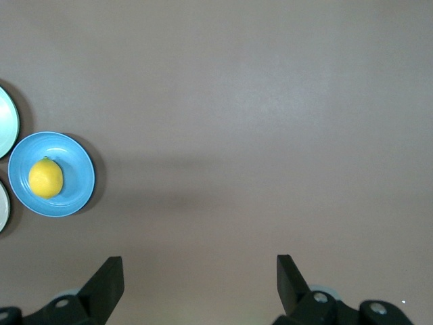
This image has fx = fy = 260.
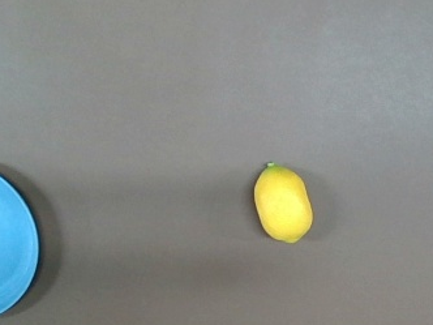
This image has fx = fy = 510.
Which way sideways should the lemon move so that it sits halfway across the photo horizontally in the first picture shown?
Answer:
right
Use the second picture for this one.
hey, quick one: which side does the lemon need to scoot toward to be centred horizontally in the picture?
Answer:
left
